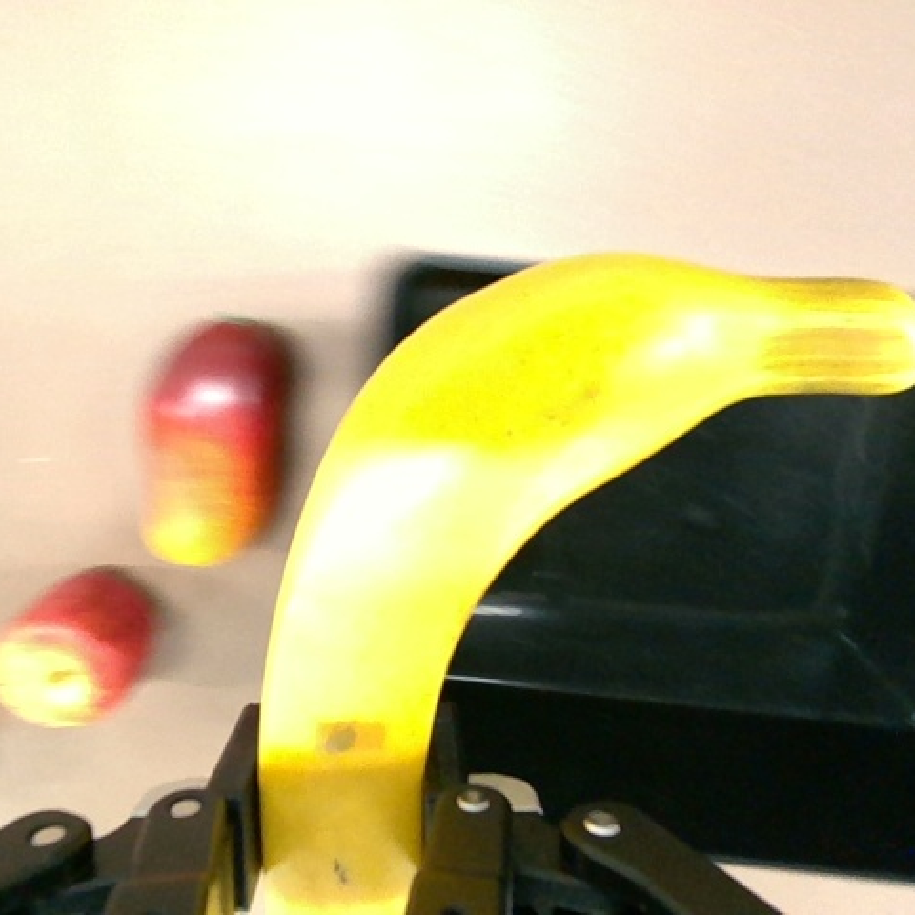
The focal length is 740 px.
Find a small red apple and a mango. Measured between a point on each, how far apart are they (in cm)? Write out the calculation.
Small red apple: pixel (73, 647), depth: about 34.6 cm
Mango: pixel (216, 467), depth: about 31.5 cm
Gap in the image plane: about 11.3 cm
Depth gap = 34.6 - 31.5 = 3.1 cm
Total distance = sqrt(gap in the image plane^2 + depth gap^2) = sqrt(11.3^2 + 3.1^2) = 11.7 cm
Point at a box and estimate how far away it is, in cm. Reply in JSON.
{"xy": [734, 631], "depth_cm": 38.8}
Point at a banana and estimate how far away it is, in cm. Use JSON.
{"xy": [410, 553], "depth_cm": 11.3}
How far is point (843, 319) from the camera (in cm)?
10.5
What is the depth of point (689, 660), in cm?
39.5
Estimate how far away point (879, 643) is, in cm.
38.4
